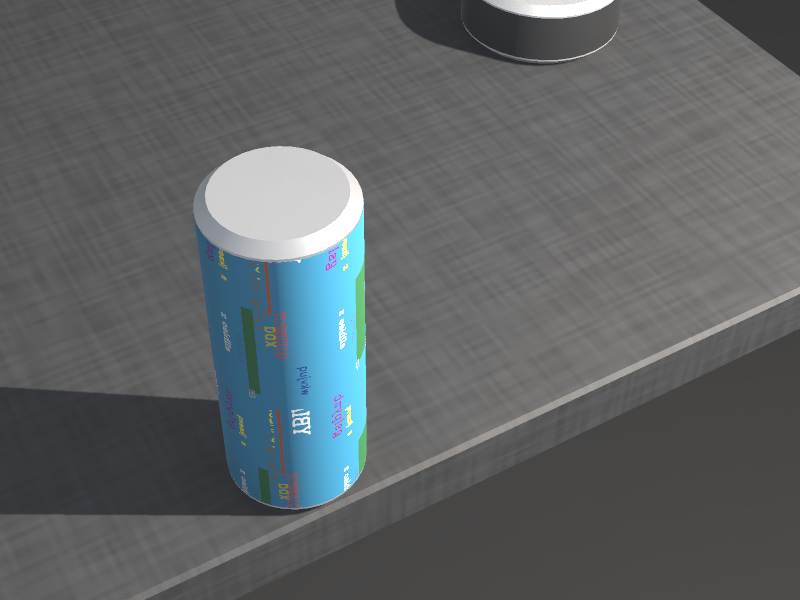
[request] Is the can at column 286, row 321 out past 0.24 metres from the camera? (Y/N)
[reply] Y.
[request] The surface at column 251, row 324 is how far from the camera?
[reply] 0.414 metres.
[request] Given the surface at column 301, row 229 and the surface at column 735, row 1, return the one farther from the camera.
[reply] The surface at column 735, row 1.
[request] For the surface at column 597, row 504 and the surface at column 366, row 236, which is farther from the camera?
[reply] The surface at column 597, row 504.
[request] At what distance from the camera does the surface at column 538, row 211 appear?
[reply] 0.605 metres.
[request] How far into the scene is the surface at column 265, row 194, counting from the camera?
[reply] 0.407 metres.
